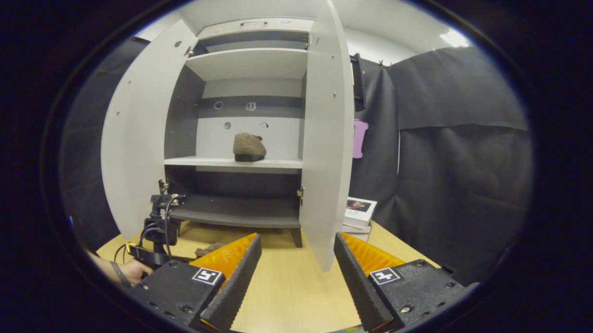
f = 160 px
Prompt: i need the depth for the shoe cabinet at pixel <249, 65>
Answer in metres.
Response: 0.501

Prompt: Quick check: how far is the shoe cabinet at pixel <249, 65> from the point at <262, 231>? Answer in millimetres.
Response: 752

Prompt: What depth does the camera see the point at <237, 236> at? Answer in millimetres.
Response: 486

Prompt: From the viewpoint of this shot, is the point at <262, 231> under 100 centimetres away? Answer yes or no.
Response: Yes.

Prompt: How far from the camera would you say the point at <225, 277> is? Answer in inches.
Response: 2.6

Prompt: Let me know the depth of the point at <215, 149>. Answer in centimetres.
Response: 66.3

